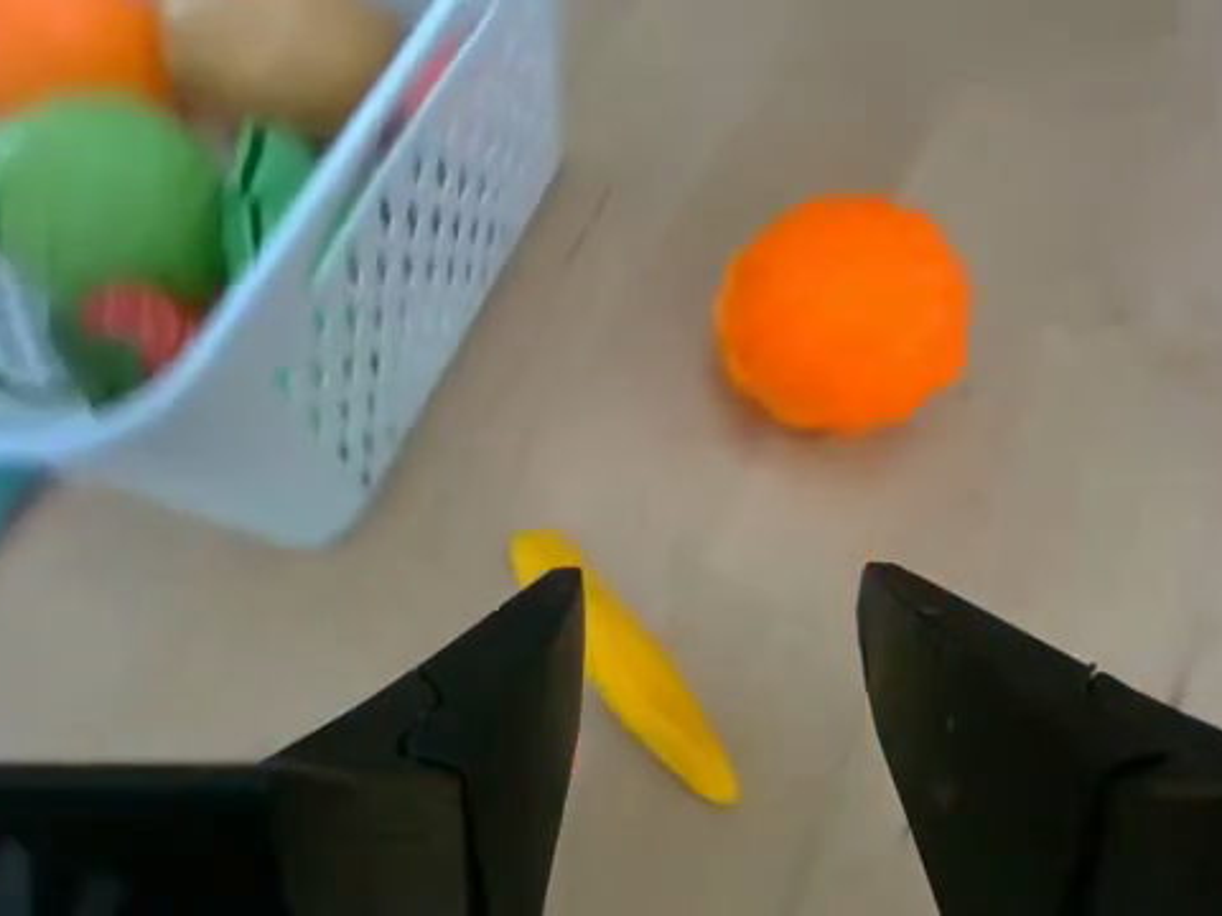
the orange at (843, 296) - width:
5.1 cm.
